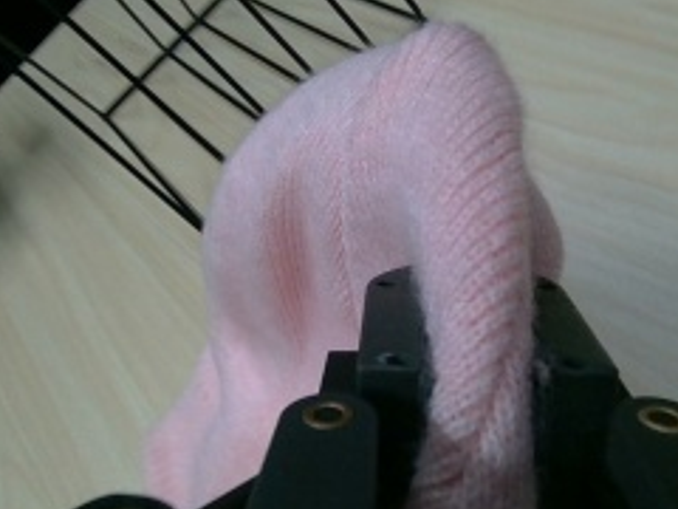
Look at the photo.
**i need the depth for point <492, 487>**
approximately 7.2 cm

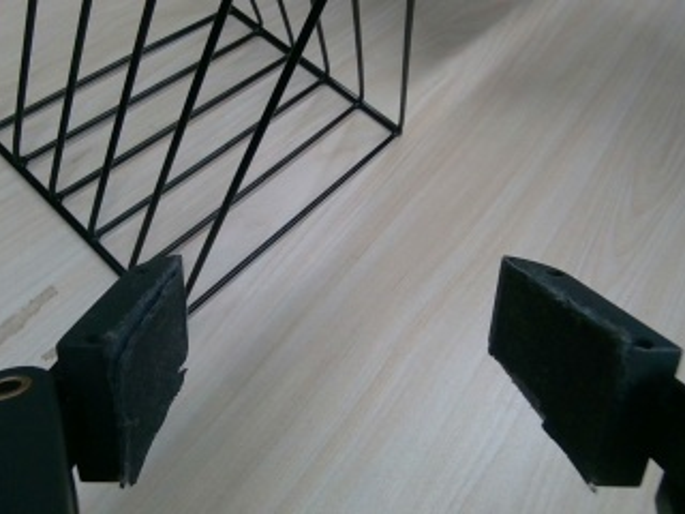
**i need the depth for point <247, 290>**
approximately 23.5 cm

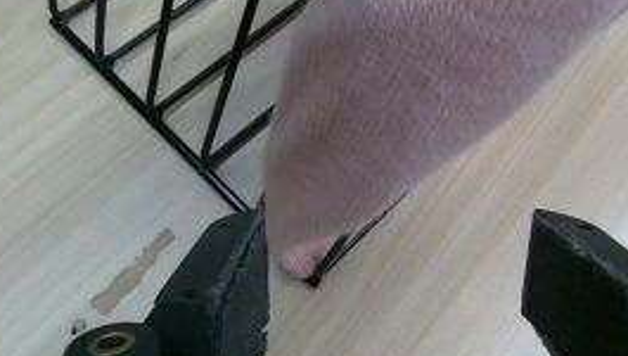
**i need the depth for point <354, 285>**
approximately 19.8 cm

